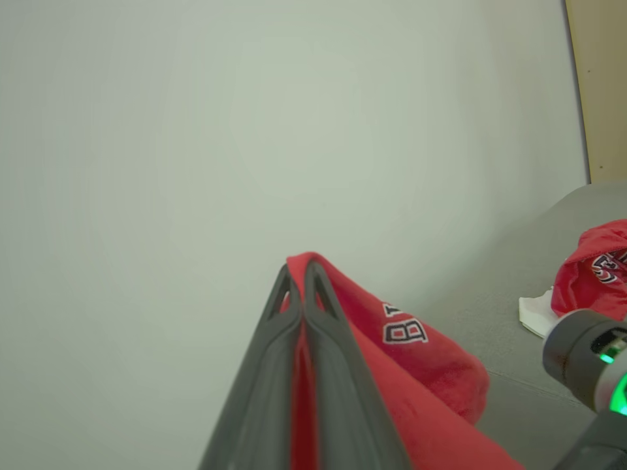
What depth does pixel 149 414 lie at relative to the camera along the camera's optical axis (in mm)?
623

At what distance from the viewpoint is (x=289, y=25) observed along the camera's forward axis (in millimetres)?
768

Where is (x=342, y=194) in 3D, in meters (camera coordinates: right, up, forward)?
(0.078, 0.109, 0.866)

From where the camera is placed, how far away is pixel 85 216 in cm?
56.9

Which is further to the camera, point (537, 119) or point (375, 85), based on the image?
point (537, 119)

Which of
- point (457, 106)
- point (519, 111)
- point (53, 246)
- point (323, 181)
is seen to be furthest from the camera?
point (519, 111)

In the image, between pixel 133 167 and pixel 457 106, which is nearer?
pixel 133 167

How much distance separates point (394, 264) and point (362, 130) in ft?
1.32

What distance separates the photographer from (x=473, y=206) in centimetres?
117.3

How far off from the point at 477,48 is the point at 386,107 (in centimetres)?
54.3

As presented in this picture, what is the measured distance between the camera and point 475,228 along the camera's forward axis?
3.892ft

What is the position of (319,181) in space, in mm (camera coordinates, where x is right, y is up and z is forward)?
(14, 138, 828)

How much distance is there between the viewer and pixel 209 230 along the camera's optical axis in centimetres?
68.8

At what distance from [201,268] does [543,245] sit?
2.709ft

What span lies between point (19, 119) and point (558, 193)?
1961 millimetres

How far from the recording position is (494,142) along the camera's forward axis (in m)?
1.24

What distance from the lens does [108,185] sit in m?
0.59

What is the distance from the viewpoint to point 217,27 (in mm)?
688

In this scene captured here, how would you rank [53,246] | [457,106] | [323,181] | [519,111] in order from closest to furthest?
[53,246], [323,181], [457,106], [519,111]

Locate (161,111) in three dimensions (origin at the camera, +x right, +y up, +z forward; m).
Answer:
(-0.304, 0.248, 0.634)

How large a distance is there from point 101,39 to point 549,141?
1735 millimetres

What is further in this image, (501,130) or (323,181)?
(501,130)

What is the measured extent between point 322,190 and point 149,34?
1.617 ft
